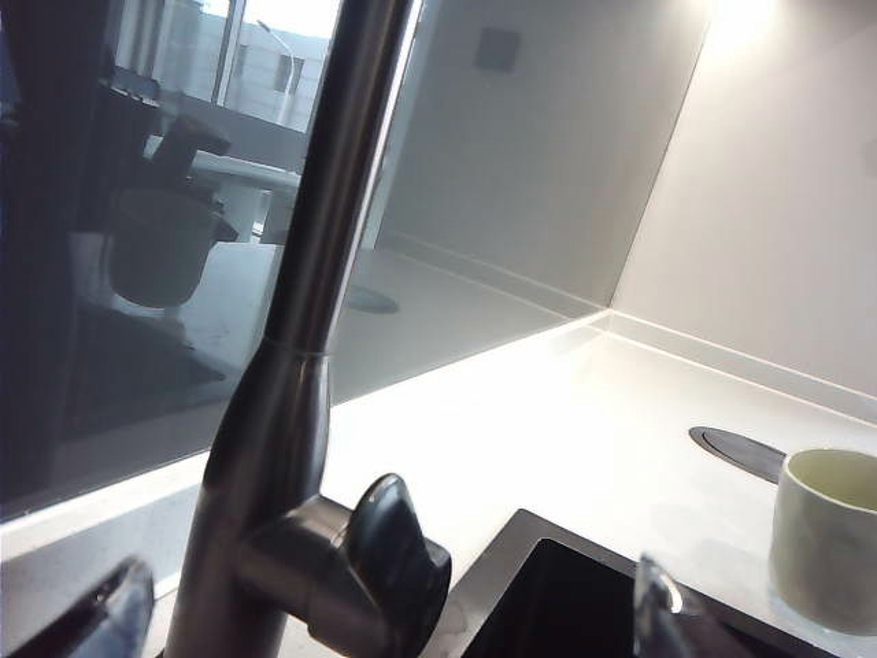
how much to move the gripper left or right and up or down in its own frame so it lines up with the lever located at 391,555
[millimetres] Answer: 6 millimetres left, 46 millimetres down
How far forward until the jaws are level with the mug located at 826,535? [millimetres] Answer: 218 millimetres
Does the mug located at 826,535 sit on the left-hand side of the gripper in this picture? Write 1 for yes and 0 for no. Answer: 0
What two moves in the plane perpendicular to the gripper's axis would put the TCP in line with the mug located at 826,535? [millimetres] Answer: 243 millimetres right, 222 millimetres down
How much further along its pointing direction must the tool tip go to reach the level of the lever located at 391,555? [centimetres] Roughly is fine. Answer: 4 centimetres
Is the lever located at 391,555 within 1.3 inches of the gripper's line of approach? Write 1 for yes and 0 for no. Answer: 0
